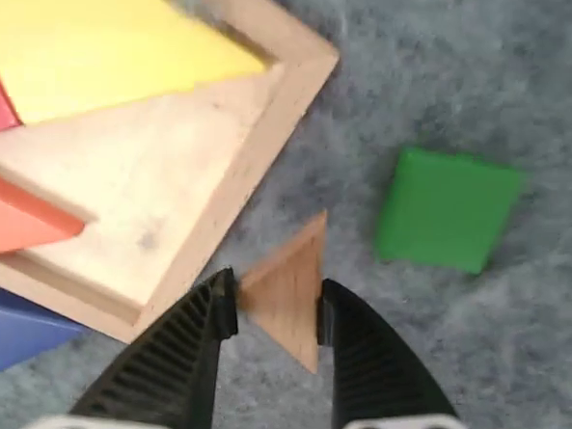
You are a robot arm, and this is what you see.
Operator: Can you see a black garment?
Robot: No.
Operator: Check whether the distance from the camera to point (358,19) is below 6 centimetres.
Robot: No.
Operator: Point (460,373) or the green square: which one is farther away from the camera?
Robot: Point (460,373).
